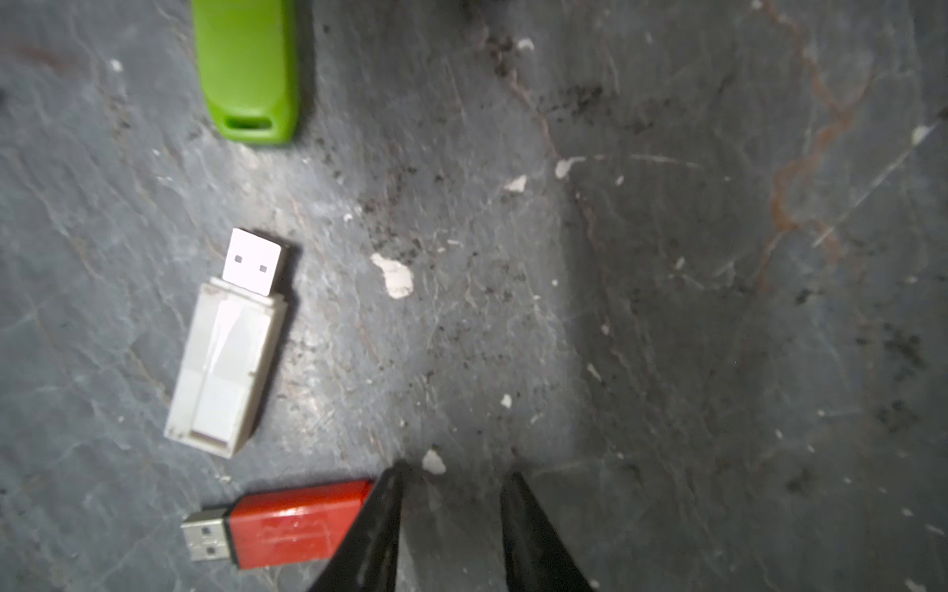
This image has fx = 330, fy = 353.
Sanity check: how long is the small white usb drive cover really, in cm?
About 5.4 cm.
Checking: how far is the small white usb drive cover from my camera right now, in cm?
About 8.2 cm.
